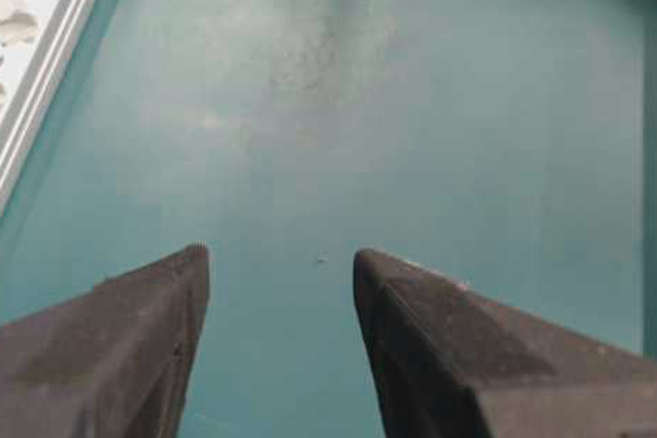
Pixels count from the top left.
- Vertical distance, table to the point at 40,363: 19.4 cm
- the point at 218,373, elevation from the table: 0.0 cm
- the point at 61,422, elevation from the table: 20.1 cm
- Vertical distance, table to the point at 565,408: 20.1 cm
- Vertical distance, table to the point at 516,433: 20.2 cm
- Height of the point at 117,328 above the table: 18.5 cm
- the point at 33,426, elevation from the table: 20.2 cm
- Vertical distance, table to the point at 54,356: 19.2 cm
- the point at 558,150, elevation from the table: 0.0 cm
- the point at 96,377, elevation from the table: 19.6 cm
